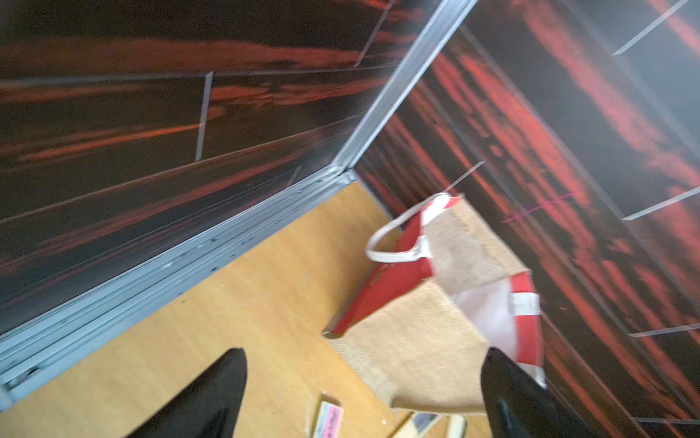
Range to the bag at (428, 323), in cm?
30.3 cm
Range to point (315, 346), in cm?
40.4 cm
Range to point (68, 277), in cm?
27.9 cm
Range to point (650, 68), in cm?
33.6 cm
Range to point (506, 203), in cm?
51.1 cm
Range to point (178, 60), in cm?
18.1 cm
